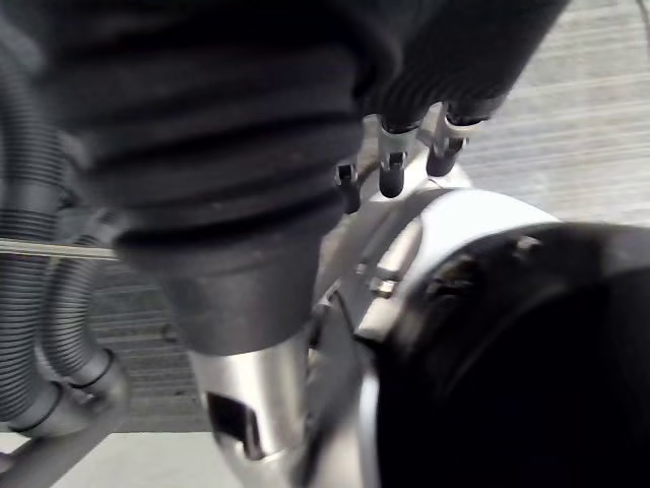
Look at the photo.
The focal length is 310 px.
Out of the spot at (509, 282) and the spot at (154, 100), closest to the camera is the spot at (154, 100).
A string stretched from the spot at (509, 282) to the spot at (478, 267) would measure 1.3 cm.
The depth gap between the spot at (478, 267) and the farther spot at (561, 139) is 45.2 cm.
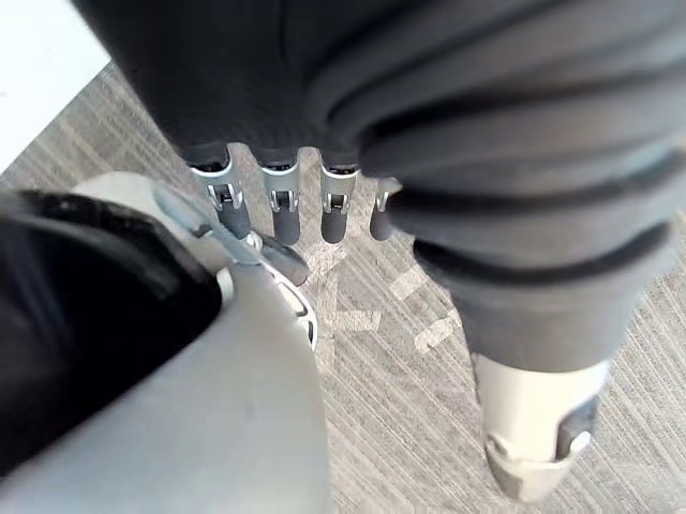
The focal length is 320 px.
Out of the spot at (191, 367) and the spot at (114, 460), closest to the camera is the spot at (114, 460).
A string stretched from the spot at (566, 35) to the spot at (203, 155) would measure 10.5 cm.
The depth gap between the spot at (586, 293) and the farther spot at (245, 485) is 2.5 cm.
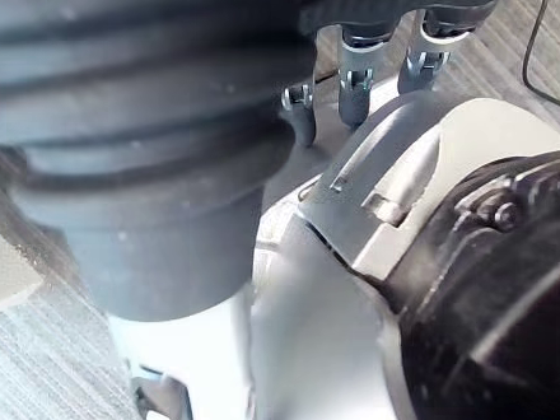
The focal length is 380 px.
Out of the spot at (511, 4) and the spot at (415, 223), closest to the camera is the spot at (415, 223).
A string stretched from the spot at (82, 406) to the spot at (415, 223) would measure 73.8 cm.
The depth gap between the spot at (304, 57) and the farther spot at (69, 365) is 59.2 cm.
